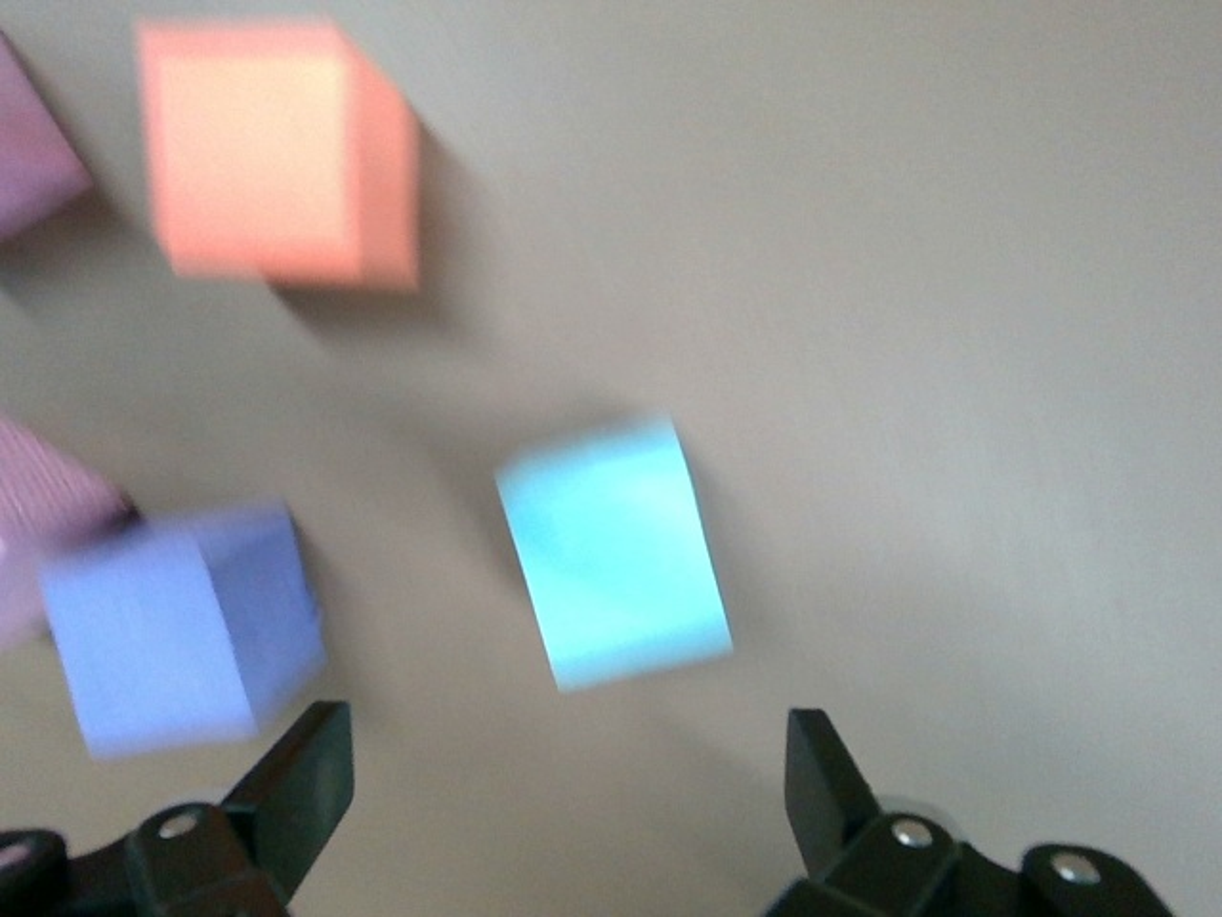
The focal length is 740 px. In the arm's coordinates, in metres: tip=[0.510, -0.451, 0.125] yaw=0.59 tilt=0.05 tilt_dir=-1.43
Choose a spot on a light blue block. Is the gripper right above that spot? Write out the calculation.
Light blue block: pixel (611, 556)
Going straight down, the gripper lands at: (590, 630)
Gap right in the picture ≈ 0.007 m
Gap up in the picture ≈ 0.025 m
Picture right, in the arm's axes = (cos(yaw), sin(yaw)) = (cos(0.59), sin(0.59)) = (0.831, 0.556)
Picture up, in the arm's axes = (-sin(yaw), cos(yaw)) = (-0.556, 0.831)
Move = gap right · picture right + gap up · picture up = 0.007 · (0.831, 0.556) + 0.025 · (-0.556, 0.831) = (-0.008, 0.025) m
Target = tip + move = (0.510, -0.451) + (-0.008, 0.025) = (0.502, -0.426) m
Distance to move = √((-0.008)² + 0.025²) = 0.026 m
Lined up (within 0.02 m)? 0.026 ≥ 0.02, so no
